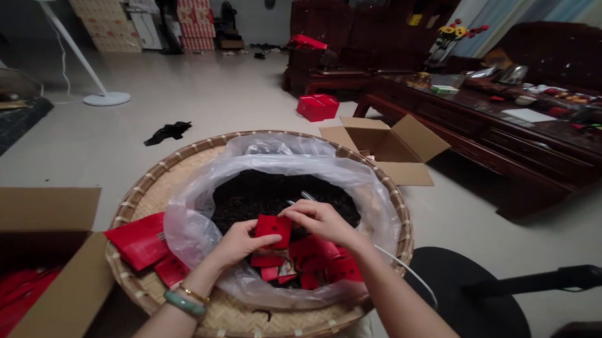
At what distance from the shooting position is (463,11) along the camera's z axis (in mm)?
2316

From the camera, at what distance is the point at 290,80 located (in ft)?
6.874

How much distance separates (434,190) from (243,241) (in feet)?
4.493

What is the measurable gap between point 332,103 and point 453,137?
3.164ft

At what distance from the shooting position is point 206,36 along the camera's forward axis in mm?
3769

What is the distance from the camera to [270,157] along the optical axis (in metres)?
0.473

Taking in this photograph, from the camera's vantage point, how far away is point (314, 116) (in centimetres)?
174.0

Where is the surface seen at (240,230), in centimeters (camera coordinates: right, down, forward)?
(-10.4, 13.9, 36.8)

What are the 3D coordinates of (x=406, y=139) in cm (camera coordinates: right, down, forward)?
(56.6, -21.4, 114.2)

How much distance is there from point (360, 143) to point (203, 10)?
14.783 feet

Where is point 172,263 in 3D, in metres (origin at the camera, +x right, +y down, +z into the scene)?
(-0.250, 0.241, 0.416)

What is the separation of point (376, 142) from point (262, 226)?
4.084 feet

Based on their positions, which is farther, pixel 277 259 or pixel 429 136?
pixel 429 136

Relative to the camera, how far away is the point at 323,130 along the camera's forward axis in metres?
1.181

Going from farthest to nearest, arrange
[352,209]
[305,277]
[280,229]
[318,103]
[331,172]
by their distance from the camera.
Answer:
1. [318,103]
2. [352,209]
3. [331,172]
4. [305,277]
5. [280,229]

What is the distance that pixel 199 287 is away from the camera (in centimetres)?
31.7

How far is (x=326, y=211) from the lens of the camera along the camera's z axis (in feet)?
1.150

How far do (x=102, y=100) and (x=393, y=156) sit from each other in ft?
8.090

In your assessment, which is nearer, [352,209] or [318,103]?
[352,209]

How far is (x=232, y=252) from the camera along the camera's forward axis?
0.342m

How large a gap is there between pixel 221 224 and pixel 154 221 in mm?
181

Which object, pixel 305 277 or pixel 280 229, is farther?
pixel 305 277

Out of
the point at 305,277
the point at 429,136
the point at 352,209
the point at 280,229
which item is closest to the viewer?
the point at 280,229
